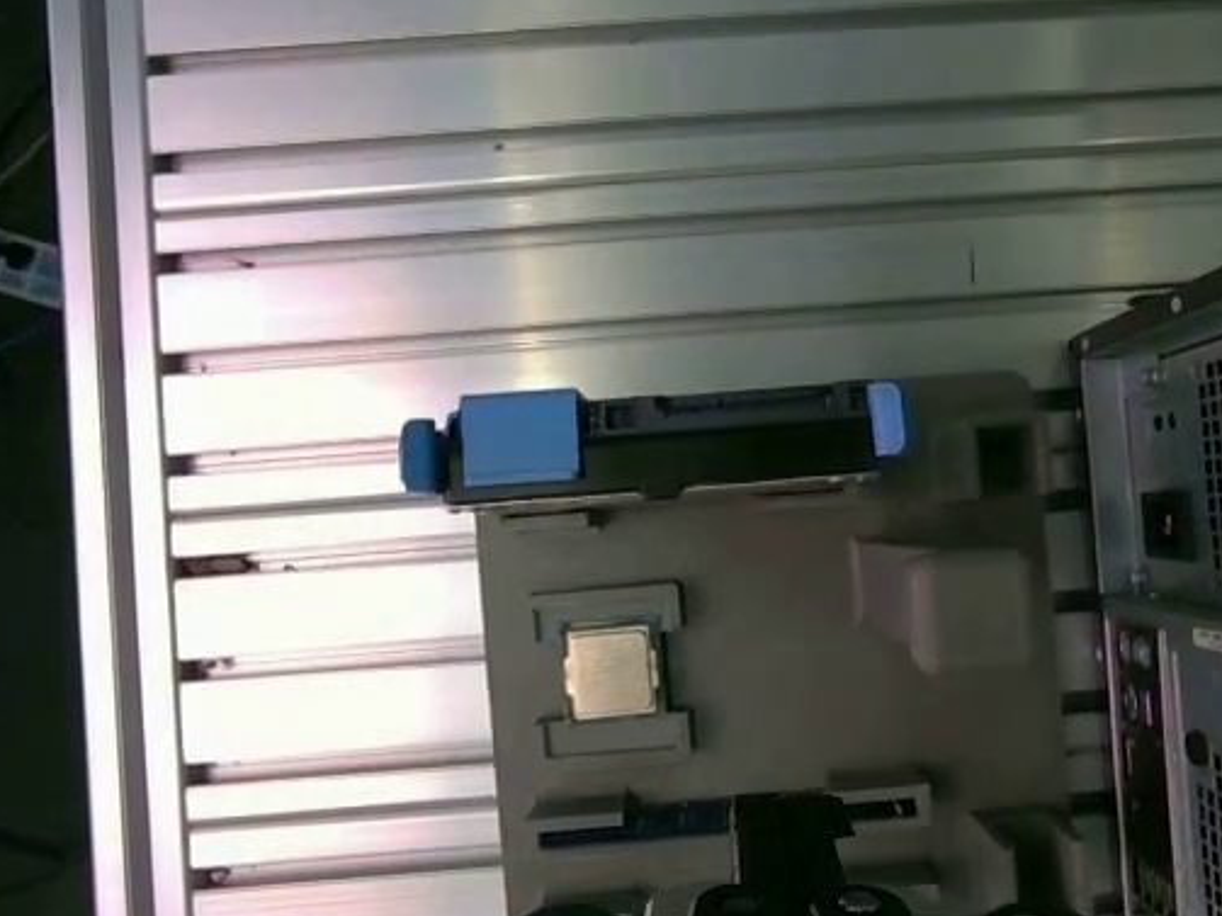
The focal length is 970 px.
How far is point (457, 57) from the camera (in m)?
0.385
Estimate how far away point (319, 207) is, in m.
0.381
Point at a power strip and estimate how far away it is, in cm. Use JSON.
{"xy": [37, 285], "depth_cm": 117.9}
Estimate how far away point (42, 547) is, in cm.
117.3
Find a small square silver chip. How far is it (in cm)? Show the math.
Position in the image: (611, 662)
Edges: (564, 675), (657, 669)
Span in the image = √((657 − 564)² + (675 − 669)²) = 93 px
True span ≈ 3.4 cm
Distance = focal length × true span ÷ span in the image = 970 × 3.4 ÷ 93 = 35.5 cm
